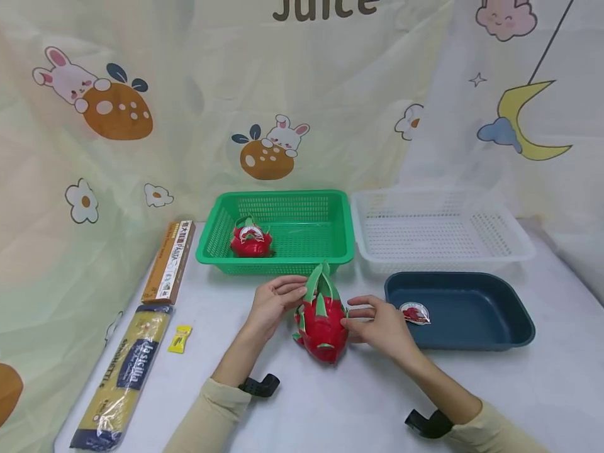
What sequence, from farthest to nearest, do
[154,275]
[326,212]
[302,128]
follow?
[326,212] > [154,275] > [302,128]

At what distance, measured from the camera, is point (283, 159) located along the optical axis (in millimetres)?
688

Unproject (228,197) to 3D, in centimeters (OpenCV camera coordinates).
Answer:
(-20.1, -8.9, 79.7)

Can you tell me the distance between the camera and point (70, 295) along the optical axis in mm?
478

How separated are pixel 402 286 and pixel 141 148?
676 mm

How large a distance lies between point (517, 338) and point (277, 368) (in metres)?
0.455

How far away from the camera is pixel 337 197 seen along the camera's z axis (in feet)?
2.553

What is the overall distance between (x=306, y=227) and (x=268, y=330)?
0.378m

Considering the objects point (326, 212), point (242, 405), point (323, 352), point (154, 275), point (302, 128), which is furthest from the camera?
point (326, 212)

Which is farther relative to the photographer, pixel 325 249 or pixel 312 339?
pixel 325 249

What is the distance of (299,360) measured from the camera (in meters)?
0.560

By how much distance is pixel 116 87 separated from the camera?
541mm

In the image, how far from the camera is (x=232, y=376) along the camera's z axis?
18.45 inches

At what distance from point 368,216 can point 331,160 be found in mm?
230

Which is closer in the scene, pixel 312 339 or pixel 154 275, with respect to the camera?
pixel 312 339

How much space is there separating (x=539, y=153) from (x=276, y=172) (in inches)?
21.65

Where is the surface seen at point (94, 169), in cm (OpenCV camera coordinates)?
(-39.9, -12.3, 54.9)

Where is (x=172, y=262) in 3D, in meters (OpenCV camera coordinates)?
(-0.321, 0.099, 0.718)

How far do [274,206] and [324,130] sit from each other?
0.904ft

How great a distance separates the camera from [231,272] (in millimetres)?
698

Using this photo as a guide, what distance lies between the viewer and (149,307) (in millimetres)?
622

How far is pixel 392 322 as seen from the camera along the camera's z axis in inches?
18.30

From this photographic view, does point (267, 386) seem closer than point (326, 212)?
Yes
